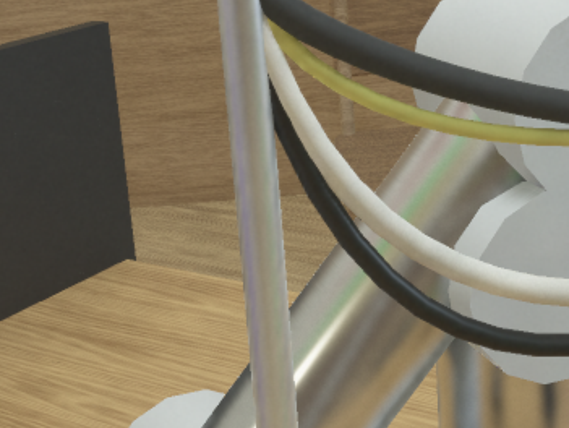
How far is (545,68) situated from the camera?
1.693ft

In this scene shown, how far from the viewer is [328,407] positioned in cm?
55.8

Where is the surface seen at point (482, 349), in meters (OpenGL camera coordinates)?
(0.090, -0.061, -0.548)

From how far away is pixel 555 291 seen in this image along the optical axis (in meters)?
0.392

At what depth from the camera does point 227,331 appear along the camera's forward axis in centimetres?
94.2

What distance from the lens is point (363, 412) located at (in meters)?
0.563

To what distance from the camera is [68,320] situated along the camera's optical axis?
3.239ft

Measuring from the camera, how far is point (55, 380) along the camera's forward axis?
2.889ft

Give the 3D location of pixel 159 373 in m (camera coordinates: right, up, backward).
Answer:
(-0.092, -0.117, -0.879)

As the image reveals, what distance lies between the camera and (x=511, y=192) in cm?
54.6

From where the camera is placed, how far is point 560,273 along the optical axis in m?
0.548
